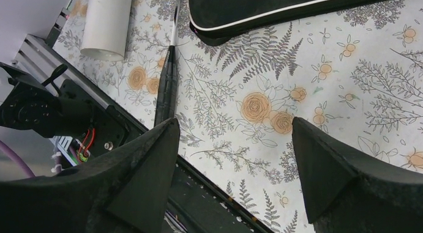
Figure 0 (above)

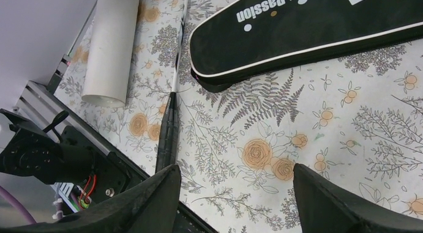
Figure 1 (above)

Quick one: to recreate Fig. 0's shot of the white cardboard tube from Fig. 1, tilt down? yes
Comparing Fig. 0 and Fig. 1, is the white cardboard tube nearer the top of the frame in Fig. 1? no
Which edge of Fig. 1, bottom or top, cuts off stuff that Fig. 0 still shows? bottom
